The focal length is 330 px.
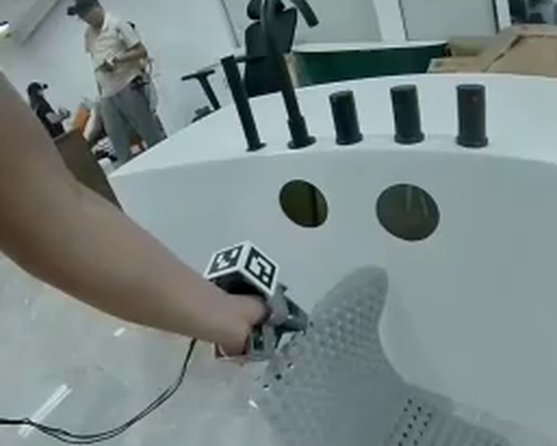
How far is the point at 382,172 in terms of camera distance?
57.9cm

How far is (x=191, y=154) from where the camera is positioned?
86.5 cm

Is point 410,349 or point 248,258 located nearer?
point 248,258

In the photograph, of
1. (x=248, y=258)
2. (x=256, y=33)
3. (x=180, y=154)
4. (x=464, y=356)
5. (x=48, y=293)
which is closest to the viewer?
(x=248, y=258)

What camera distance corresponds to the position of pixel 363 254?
682 millimetres

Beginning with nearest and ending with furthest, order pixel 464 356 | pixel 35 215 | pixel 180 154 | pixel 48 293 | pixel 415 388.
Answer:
pixel 35 215 → pixel 464 356 → pixel 415 388 → pixel 180 154 → pixel 48 293

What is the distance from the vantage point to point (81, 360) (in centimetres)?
103.5

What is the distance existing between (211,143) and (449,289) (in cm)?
65.7

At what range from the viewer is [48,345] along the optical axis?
1.155 meters

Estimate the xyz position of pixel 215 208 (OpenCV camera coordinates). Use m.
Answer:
(-0.156, -0.039, 0.846)

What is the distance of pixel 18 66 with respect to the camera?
14.024 feet

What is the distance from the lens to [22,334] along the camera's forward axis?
1272 mm

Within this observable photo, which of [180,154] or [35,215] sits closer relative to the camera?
[35,215]

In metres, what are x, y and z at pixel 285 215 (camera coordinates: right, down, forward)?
(0.014, -0.016, 0.739)

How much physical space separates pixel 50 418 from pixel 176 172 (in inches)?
36.70

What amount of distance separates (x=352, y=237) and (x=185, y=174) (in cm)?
43.0

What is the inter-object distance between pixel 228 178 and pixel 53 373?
1.044 m

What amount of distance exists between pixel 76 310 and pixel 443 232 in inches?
60.07

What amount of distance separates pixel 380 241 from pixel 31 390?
4.337 feet

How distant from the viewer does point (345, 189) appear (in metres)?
0.632

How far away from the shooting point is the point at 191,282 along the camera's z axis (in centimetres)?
34.7

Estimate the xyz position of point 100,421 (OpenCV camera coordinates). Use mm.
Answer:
(-528, 597, 774)

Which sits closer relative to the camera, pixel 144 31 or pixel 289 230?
pixel 289 230
